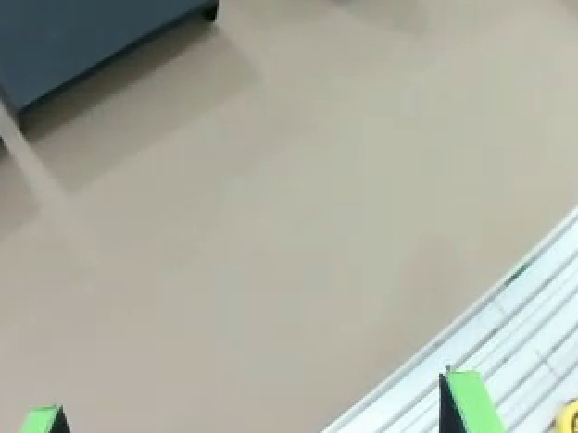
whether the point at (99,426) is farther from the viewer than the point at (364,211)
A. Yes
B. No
B
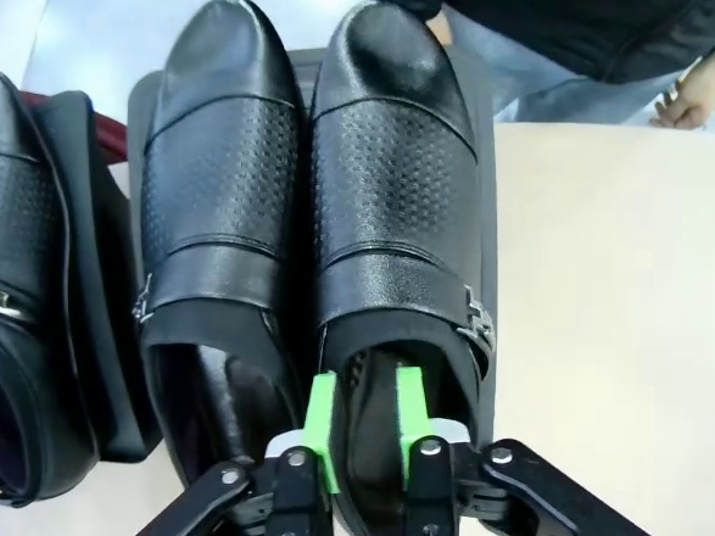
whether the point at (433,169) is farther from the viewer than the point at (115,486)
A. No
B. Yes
A
